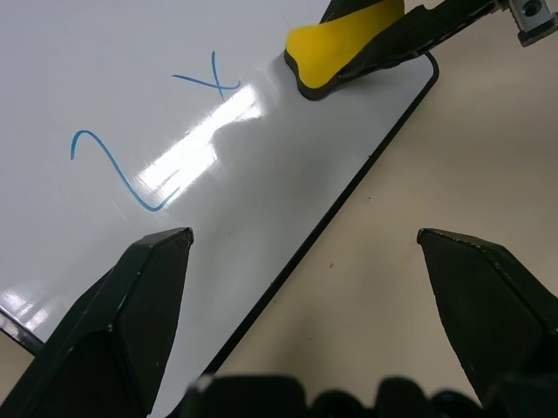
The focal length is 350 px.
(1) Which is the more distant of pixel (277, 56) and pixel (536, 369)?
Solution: Probably pixel (277, 56).
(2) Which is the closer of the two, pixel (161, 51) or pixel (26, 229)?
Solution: Pixel (26, 229) is nearer.
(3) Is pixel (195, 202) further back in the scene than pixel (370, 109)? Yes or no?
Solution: no
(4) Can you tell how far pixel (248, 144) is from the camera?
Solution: The depth is 0.177 m.
